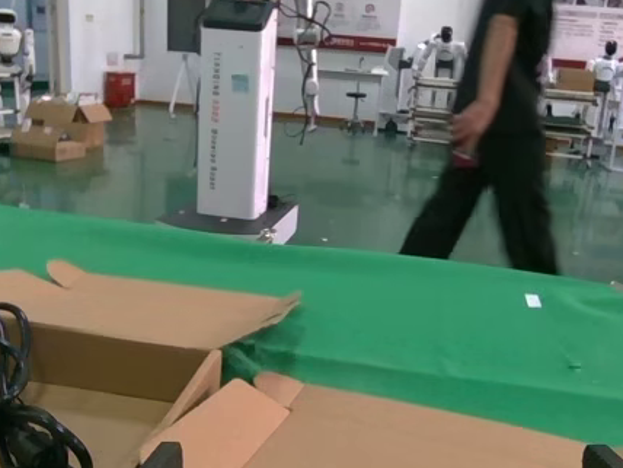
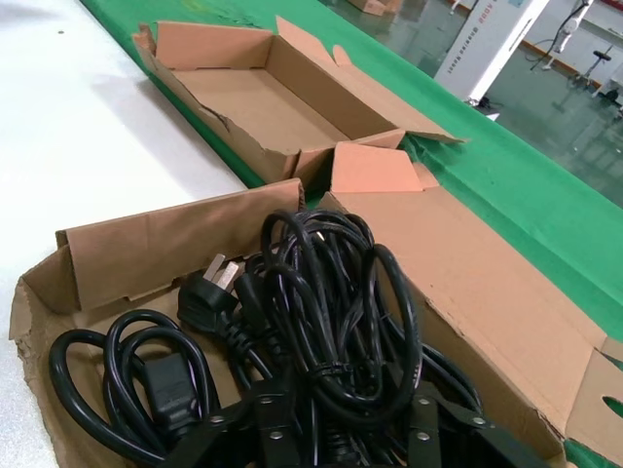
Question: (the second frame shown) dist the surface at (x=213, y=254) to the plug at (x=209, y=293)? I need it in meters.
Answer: 0.05 m

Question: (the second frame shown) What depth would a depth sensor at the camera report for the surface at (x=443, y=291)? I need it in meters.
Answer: 0.30 m

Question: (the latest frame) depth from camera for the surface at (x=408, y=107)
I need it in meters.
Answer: 0.64 m

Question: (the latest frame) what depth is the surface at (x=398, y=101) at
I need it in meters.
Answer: 0.65 m

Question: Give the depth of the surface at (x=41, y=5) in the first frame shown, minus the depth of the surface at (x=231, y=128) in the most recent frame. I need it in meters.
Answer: 5.74 m

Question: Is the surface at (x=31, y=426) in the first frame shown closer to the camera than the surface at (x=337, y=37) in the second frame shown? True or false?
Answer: true

